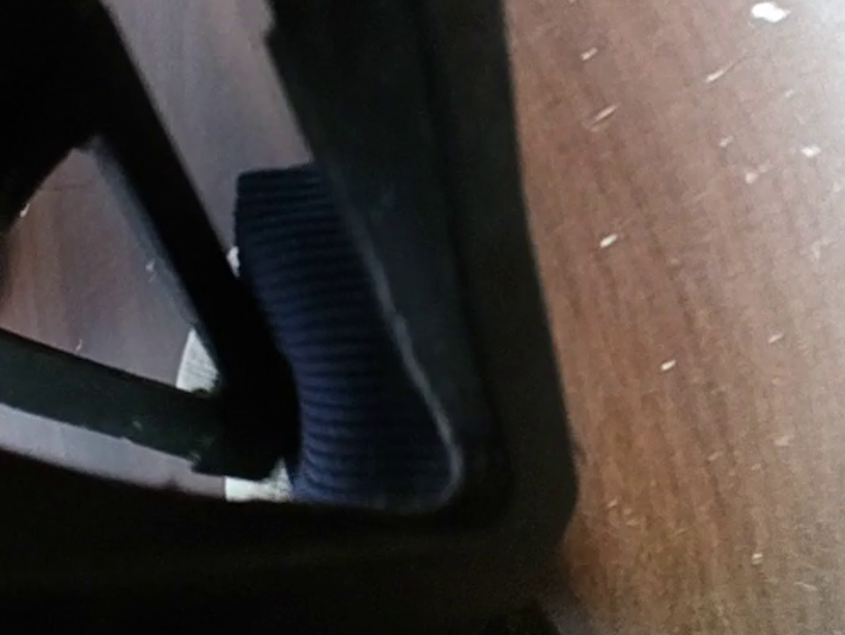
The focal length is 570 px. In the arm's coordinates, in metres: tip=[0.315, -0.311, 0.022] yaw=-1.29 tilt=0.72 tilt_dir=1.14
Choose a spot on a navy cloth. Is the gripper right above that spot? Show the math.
Navy cloth: pixel (374, 452)
Where the gripper would land: (450, 530)
Error right in the picture ~ 0.008 m (measured parallel to the ground, though from here the point appears left of the landing spot)
Error up in the picture ~ 0.028 m
Picture right, in the arm's axes = (cos(yaw), sin(yaw)) = (cos(-1.29), sin(-1.29)) = (0.277, -0.961)
Picture up, in the arm's axes = (-sin(yaw), cos(yaw)) = (0.961, 0.277)
Move = error right * picture right + error up * picture up = 0.008 * (0.277, -0.961) + 0.028 * (0.961, 0.277) = (0.029, 0.000) m
Target = tip + move = (0.315, -0.311) + (0.029, 0.000) = (0.344, -0.311) m
Length of the move = sqrt(0.029**2 + 0.000**2) = 0.029 m
Lined up (within 0.02 m)? 0.029 >= 0.02, so no
